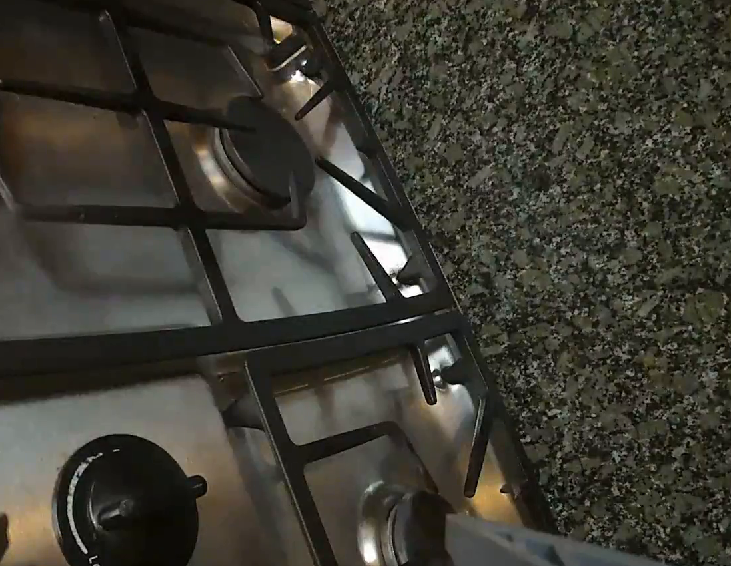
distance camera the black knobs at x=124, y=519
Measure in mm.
Approximately 236 mm.
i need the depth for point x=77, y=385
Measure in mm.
Its depth is about 262 mm.
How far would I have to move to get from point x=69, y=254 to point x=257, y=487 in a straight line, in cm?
Straight line: 15 cm.
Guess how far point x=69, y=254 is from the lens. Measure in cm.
Around 31 cm.
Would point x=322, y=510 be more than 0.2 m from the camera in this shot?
yes
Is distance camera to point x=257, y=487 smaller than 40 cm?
yes
